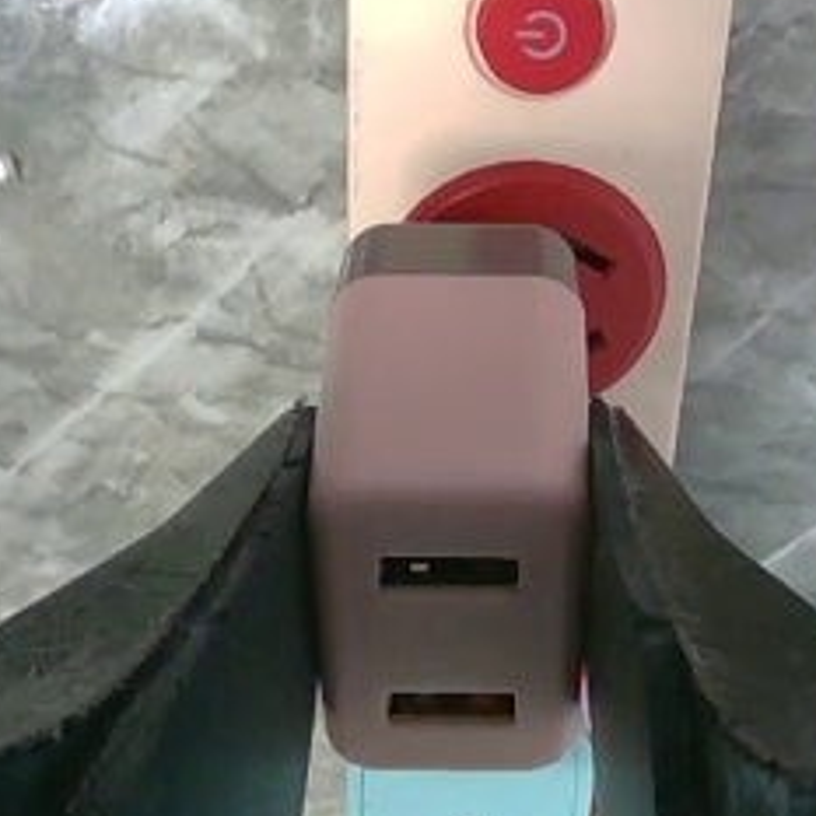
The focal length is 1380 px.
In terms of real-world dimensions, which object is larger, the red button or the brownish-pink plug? brownish-pink plug
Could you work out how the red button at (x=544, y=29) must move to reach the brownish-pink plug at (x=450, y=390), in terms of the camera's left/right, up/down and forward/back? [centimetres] left by 1.0, down by 3.9, back by 3.1
